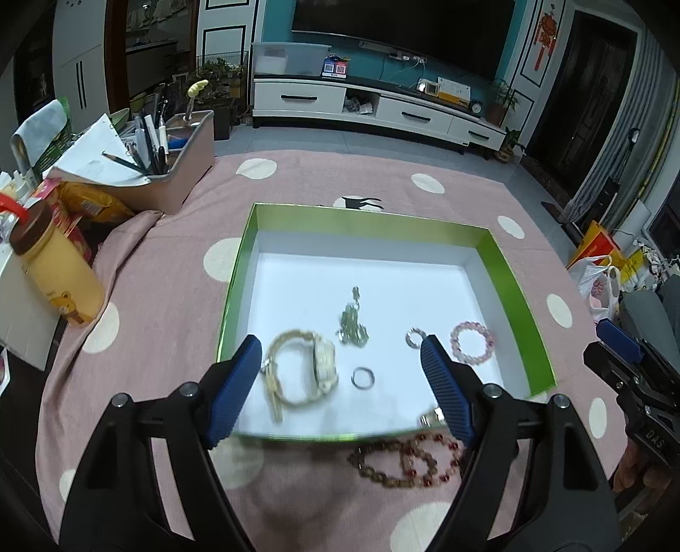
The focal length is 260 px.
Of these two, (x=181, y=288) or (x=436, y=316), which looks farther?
(x=436, y=316)

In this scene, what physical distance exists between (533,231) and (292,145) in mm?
1374

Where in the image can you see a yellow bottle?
(60, 272)

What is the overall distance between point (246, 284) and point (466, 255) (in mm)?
271

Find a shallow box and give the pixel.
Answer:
[514,276]

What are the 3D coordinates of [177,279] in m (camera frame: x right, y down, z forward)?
(-0.182, 0.011, 0.252)

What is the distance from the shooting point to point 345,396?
0.681 ft

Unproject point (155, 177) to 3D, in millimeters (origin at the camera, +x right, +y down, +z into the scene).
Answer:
(-241, -120, 264)

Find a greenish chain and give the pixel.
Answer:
[353,325]

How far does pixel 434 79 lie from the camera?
158.5cm

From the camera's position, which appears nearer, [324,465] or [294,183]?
[324,465]

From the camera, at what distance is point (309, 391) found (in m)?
0.205

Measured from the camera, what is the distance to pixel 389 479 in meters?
0.158

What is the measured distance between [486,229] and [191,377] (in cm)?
35.6

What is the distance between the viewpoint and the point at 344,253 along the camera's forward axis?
301 mm

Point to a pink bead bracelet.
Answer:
(472, 342)

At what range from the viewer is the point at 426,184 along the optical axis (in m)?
0.464

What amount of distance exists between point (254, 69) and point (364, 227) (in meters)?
1.629

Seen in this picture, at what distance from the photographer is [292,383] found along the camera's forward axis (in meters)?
0.208

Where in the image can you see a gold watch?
(308,367)

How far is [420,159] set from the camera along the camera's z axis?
1606 mm

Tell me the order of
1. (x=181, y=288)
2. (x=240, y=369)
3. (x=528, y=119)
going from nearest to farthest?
(x=240, y=369), (x=181, y=288), (x=528, y=119)

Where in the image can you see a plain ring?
(362,378)
